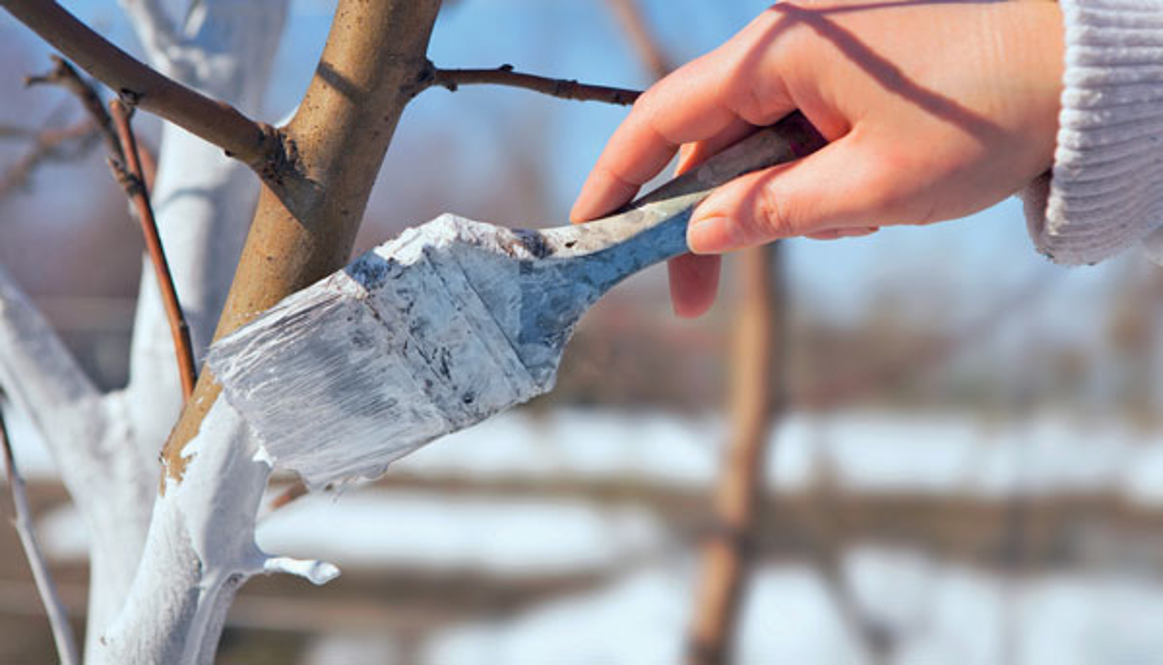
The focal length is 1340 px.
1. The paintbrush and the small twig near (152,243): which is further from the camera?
the small twig
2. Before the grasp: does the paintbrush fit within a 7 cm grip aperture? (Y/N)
Y
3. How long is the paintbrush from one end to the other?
18.3 cm
